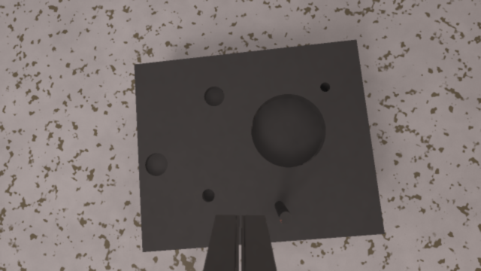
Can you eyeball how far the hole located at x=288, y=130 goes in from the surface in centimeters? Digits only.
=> 1.2
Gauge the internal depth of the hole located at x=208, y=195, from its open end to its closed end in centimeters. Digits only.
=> 0.6
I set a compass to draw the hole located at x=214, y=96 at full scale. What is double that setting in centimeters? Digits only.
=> 1.5
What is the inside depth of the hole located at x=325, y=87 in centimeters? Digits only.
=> 1.2
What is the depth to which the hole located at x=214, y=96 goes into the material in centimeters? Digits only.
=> 0.5
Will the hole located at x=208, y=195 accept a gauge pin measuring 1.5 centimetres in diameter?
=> no
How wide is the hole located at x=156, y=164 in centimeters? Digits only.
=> 1.7
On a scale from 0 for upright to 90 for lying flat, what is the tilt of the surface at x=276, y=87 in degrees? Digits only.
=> 90
